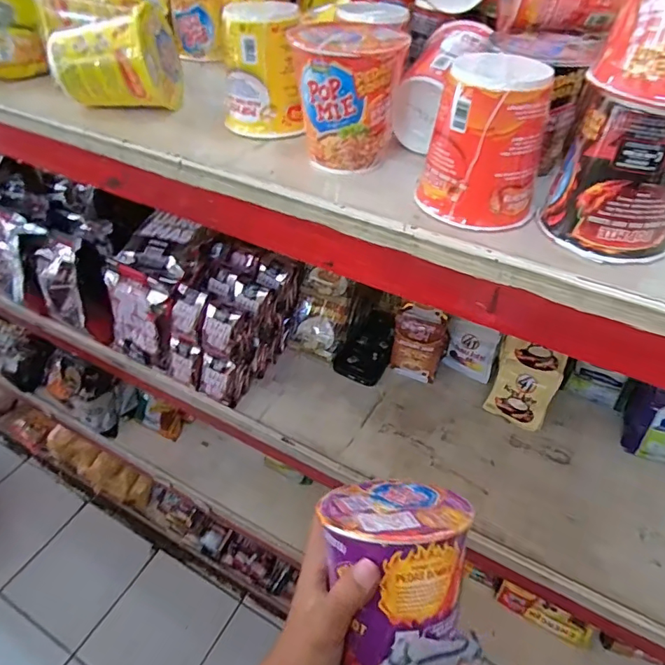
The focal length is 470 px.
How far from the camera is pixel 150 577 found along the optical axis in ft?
4.754

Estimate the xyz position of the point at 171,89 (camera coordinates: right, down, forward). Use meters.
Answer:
(-0.184, -0.280, 0.543)

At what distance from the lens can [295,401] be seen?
0.747m

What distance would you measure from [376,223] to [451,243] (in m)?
0.062

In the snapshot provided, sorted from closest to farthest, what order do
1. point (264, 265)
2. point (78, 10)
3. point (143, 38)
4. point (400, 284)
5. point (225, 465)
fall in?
1. point (400, 284)
2. point (143, 38)
3. point (78, 10)
4. point (264, 265)
5. point (225, 465)

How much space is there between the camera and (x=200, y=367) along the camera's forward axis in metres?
0.728

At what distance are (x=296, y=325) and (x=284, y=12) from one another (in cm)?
45.9

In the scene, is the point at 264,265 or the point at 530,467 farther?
the point at 264,265

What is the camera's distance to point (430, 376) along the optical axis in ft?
2.534

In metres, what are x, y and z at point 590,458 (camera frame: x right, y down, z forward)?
(0.373, 0.182, 0.669)

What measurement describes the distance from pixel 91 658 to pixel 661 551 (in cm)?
143.5

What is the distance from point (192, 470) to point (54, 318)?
459mm

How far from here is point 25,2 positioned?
64.6cm

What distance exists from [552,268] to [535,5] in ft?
0.836

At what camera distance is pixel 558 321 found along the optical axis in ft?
1.113

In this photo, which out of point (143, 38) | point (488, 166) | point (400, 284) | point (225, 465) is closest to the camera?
point (488, 166)

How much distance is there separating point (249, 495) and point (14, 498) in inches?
43.84

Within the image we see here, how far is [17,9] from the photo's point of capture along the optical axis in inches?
25.07

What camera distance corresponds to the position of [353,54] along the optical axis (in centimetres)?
36.1

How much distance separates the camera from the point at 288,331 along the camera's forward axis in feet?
2.643

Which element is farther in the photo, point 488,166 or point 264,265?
point 264,265

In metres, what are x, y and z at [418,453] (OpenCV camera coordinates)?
(0.123, 0.171, 0.669)

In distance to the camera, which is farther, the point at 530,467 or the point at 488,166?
the point at 530,467
